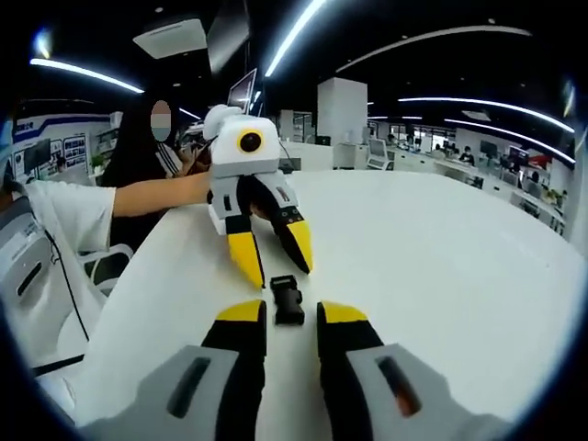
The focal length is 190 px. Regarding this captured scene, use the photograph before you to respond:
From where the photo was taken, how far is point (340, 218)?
276 millimetres

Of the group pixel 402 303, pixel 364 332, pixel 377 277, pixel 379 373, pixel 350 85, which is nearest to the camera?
pixel 379 373

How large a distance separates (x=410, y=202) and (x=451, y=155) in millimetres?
5090

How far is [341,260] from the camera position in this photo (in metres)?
0.184

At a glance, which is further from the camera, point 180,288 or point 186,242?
point 186,242

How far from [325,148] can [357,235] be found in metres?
2.065

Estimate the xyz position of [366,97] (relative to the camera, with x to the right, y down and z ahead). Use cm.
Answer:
(198.1, -328.7, 422.5)

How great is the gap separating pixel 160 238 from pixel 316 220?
0.733 ft

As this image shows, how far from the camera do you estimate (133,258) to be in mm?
171

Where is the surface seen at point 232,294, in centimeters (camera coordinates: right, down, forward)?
(-4.8, 6.1, 14.2)

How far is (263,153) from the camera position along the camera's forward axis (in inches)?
6.97

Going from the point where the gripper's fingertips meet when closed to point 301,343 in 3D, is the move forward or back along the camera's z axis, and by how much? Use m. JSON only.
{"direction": "back", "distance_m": 0.025}

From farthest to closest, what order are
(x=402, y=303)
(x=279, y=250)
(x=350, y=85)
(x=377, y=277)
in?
1. (x=350, y=85)
2. (x=279, y=250)
3. (x=377, y=277)
4. (x=402, y=303)

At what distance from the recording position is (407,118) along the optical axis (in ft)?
14.986

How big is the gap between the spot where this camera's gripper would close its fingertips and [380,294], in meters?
0.061

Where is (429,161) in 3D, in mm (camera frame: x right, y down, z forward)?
(1892, -799, 2105)

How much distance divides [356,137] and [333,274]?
4782 millimetres

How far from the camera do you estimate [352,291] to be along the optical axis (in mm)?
143

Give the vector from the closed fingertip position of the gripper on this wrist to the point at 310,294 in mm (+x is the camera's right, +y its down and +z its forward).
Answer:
(2, 4, 15)

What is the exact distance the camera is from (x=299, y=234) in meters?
0.172

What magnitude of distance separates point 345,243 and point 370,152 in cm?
349.3

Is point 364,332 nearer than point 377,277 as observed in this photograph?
Yes

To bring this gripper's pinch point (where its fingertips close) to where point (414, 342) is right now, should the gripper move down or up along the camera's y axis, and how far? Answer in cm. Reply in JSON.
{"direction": "down", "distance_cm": 2.7}

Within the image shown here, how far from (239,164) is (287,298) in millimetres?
128

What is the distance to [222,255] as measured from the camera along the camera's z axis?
0.191 meters

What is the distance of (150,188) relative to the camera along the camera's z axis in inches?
11.21

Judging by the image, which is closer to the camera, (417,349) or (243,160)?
(417,349)
